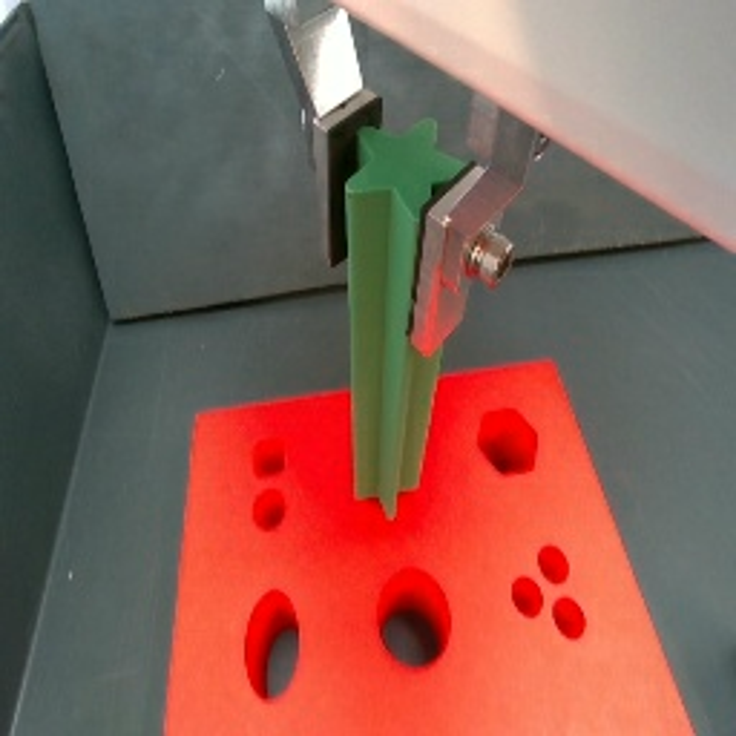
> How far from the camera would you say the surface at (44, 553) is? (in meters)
It's roughly 0.287m from the lens.
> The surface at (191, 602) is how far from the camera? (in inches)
Roughly 8.9in.
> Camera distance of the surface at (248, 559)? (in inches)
Its depth is about 9.3in.
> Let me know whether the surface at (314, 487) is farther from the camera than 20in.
no
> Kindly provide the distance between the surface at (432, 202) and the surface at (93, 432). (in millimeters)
The distance is about 321mm.
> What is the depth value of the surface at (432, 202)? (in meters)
The depth is 0.113m.
